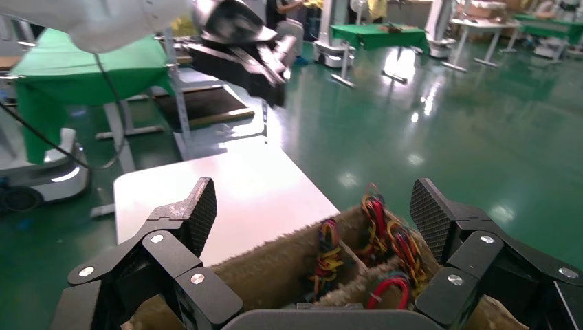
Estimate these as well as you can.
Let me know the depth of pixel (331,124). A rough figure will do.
approximately 3.0 meters
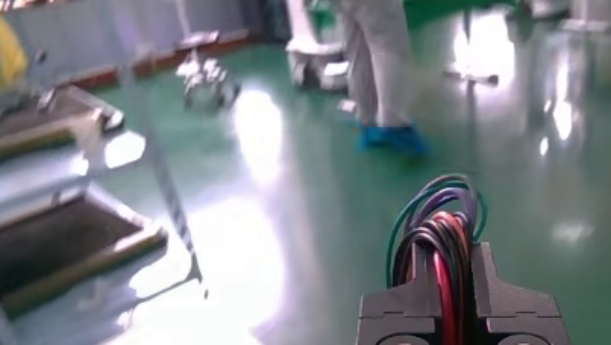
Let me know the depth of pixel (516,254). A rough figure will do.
approximately 2.4 meters
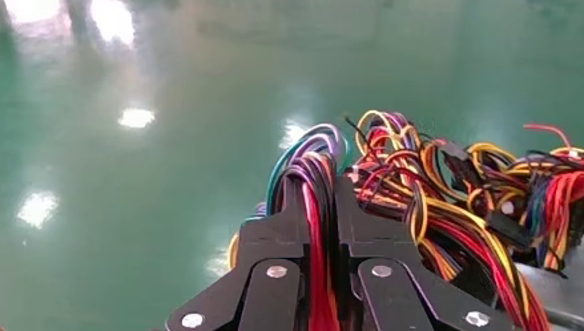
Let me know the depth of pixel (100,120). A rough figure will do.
approximately 2.5 meters
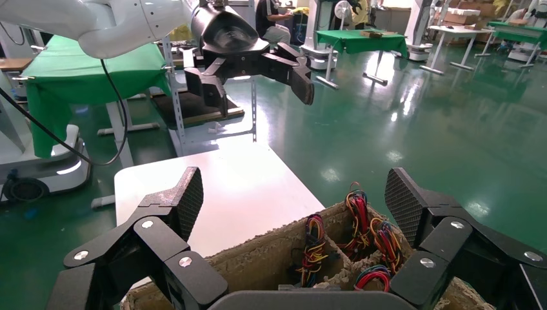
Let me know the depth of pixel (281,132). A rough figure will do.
approximately 2.8 meters
